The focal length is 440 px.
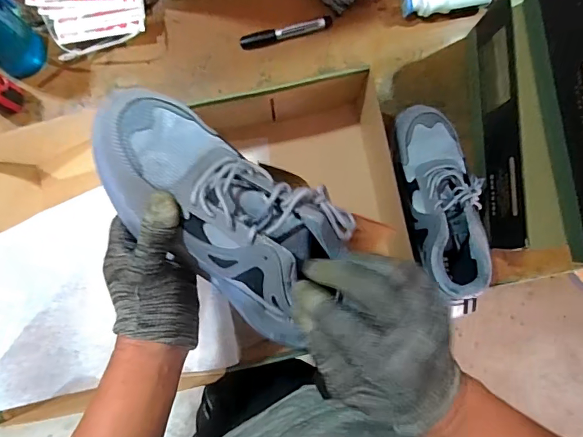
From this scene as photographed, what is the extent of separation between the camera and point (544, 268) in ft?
2.23

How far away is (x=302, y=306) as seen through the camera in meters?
0.30

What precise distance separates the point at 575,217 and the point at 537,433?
1.006ft

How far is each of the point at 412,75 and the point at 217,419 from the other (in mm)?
572

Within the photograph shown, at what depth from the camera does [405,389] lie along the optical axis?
0.26m

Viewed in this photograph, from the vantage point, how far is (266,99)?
2.034ft

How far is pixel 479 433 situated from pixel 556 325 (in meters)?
1.39

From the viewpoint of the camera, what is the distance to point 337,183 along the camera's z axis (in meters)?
0.66

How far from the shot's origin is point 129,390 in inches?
13.80

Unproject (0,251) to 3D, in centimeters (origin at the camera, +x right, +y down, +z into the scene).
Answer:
(-35.4, 4.1, 54.6)

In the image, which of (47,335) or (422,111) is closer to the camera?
(47,335)

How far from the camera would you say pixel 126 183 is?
37.0 centimetres

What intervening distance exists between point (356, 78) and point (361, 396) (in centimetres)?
46.1

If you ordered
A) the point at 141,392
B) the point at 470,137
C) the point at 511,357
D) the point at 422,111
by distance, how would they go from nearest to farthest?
the point at 141,392
the point at 422,111
the point at 470,137
the point at 511,357

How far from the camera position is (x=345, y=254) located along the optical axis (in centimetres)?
37.1

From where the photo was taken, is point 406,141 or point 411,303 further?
point 406,141

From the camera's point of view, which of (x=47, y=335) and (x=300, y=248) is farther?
(x=47, y=335)

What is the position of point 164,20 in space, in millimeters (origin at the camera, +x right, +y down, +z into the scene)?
(-183, -285, 668)

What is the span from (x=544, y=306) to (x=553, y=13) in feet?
3.92

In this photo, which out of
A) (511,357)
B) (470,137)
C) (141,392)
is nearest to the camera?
(141,392)

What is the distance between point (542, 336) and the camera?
143.8cm

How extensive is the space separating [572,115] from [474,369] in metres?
1.22

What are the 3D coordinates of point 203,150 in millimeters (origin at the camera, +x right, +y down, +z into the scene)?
(-73, -56, 375)
